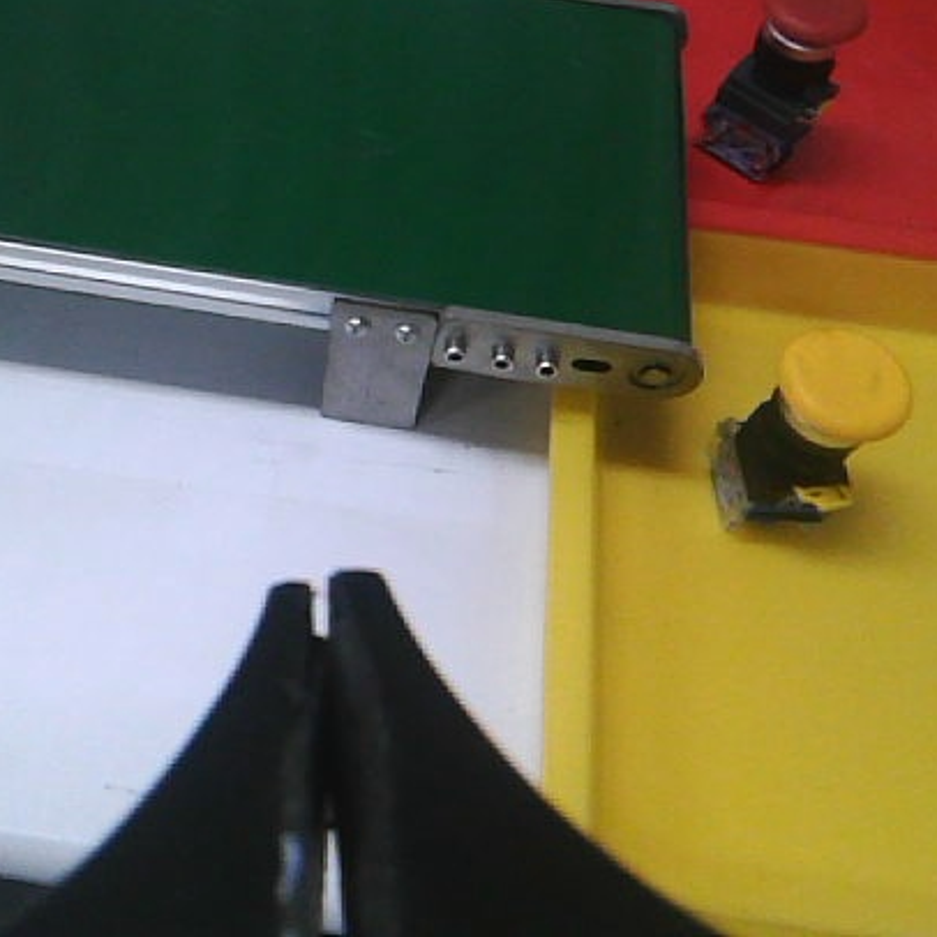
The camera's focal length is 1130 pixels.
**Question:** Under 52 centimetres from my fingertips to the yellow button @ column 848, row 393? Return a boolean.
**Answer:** true

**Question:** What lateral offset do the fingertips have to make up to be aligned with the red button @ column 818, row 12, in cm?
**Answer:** right 17.7 centimetres

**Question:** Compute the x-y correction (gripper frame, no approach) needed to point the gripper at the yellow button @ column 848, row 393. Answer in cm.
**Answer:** right 14.8 centimetres / down 5.4 centimetres

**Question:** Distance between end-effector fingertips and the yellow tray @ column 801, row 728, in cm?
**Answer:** 28.5 centimetres

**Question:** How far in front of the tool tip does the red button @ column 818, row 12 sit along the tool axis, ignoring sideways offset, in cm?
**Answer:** 33.8 centimetres

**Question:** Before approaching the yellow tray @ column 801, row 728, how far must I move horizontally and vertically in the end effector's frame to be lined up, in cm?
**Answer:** right 14.3 centimetres / down 15.7 centimetres

